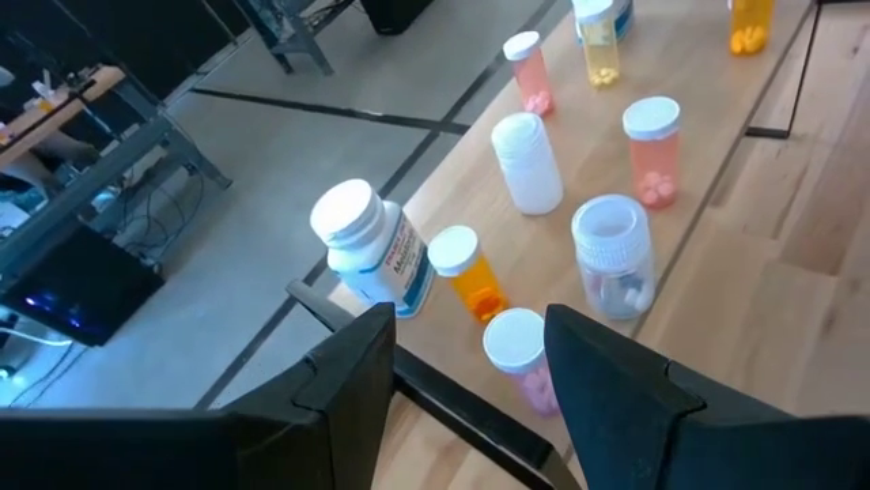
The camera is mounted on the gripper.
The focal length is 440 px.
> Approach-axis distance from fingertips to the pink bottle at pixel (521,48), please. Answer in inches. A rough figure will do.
Estimated 10 inches.
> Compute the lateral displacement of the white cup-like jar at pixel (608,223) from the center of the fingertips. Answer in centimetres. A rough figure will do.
I'd say 7 centimetres right.
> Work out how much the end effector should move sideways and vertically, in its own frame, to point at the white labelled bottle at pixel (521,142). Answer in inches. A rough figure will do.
Shift 1 inch right and 1 inch up.
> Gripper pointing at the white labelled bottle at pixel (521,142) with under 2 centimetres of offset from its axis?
No
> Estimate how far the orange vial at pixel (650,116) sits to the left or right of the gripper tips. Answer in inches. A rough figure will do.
Roughly 4 inches right.
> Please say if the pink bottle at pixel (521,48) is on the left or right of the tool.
right
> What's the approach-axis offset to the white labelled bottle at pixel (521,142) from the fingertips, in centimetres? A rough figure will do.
Roughly 16 centimetres ahead of the tips.
